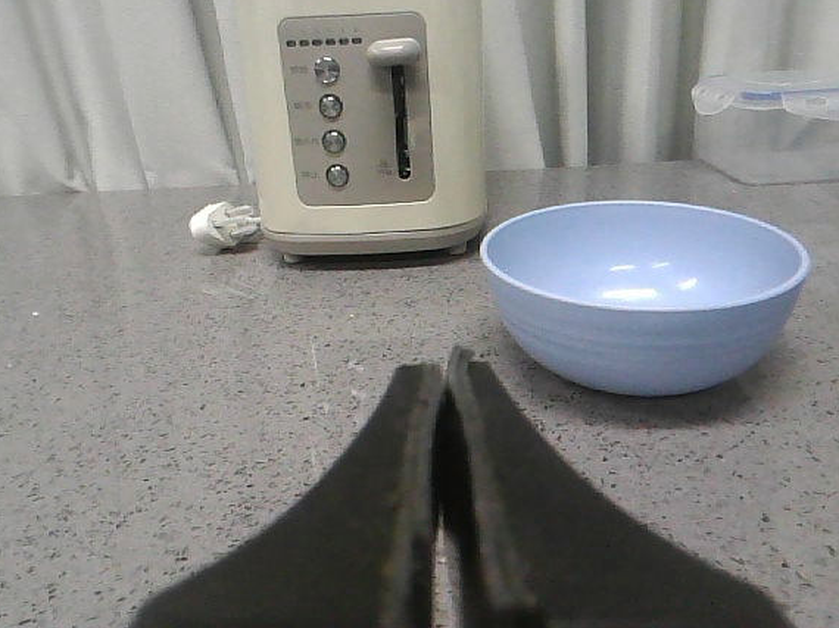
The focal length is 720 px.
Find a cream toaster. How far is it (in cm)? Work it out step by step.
Position in the image: (359, 100)
Edges: (247, 113), (481, 105)
Span in pixels = √((481 − 247)² + (113 − 105)²) = 234 px
Real span ≈ 14.1 cm
Distance = focal length × real span / span in pixels = 720 × 14.1 / 234 = 43.4 cm
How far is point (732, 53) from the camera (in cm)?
68.4
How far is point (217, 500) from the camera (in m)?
0.255
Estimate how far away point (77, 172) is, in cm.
70.4
